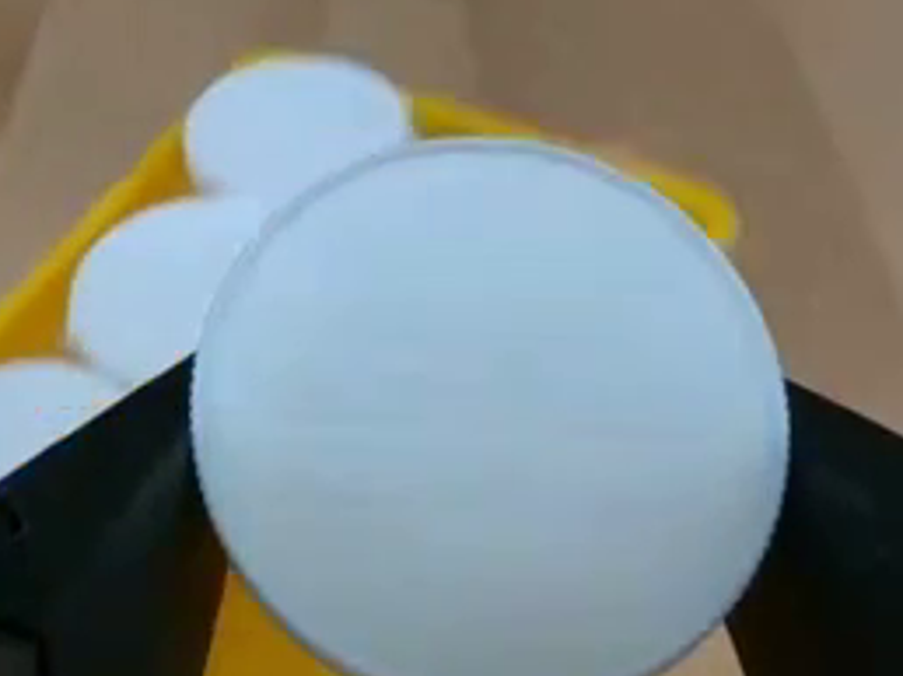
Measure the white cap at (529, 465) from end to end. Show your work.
True size ≈ 4.2 cm
Endpoints: (279, 214), (699, 635)
Apparent size = √((699 − 279)² + (635 − 214)²) = 595 px
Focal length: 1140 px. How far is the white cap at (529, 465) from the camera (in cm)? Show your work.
Distance from the camera = focal length × true size ÷ apparent size = 1140 × 4.2 ÷ 595 = 8.0 cm
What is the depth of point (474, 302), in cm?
8.5
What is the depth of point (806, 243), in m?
0.285
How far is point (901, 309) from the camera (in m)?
0.269
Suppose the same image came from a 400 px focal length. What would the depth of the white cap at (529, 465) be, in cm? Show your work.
Distance from the camera = focal length × true size ÷ apparent size = 400 × 4.2 ÷ 595 = 2.8 cm
